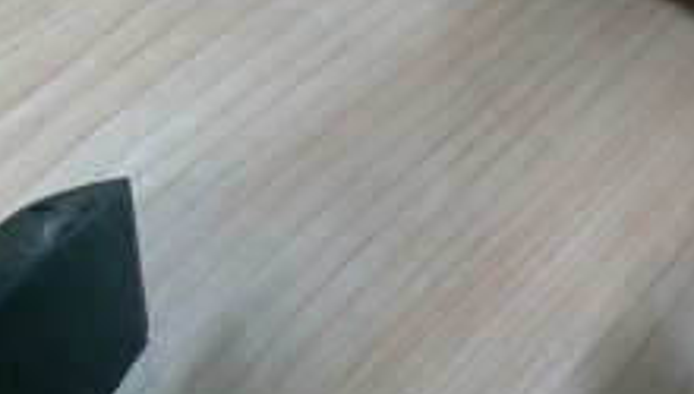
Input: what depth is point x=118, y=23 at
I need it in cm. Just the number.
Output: 14
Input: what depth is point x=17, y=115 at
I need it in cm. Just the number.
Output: 13
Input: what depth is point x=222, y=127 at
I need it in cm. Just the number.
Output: 13
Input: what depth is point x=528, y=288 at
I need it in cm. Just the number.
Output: 11
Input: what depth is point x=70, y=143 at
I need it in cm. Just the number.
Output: 13
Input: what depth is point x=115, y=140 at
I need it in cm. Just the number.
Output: 13
